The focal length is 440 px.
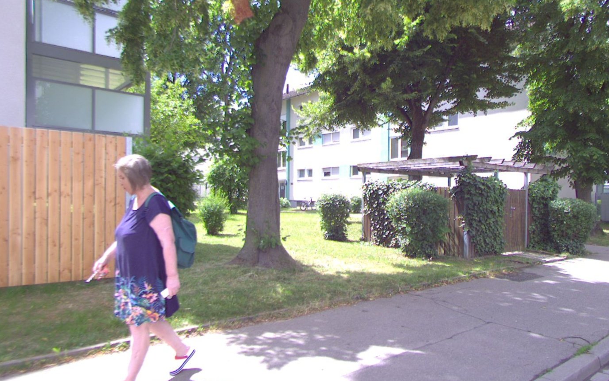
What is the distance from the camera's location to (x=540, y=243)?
1243 cm

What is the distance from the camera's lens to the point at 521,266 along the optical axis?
8956mm

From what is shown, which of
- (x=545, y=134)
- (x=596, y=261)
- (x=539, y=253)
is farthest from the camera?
(x=545, y=134)

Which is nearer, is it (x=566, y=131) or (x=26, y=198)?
(x=26, y=198)

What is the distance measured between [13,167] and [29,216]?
1.96ft

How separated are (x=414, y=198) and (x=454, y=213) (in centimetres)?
137

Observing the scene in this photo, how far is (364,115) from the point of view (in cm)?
2152

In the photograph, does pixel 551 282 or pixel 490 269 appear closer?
pixel 551 282

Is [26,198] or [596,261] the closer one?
[26,198]

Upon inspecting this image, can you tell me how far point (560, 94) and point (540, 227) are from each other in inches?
241

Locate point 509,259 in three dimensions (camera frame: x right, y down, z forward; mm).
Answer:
(4796, 1545, 9964)

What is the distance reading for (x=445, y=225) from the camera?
981cm

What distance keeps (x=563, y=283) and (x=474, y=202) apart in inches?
115

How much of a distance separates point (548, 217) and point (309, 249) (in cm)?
734

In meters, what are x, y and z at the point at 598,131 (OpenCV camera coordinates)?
(10.09, -1.97, 14.64)

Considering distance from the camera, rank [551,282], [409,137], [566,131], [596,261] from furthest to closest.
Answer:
[409,137] → [566,131] → [596,261] → [551,282]

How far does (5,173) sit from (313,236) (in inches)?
361

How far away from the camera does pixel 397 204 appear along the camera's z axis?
9976 millimetres

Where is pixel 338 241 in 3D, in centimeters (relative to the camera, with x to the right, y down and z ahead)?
(101, 141, 1250)

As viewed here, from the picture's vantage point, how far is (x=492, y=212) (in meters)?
10.3

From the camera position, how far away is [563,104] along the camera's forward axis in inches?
618

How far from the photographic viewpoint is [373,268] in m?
7.98

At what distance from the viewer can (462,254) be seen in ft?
33.4
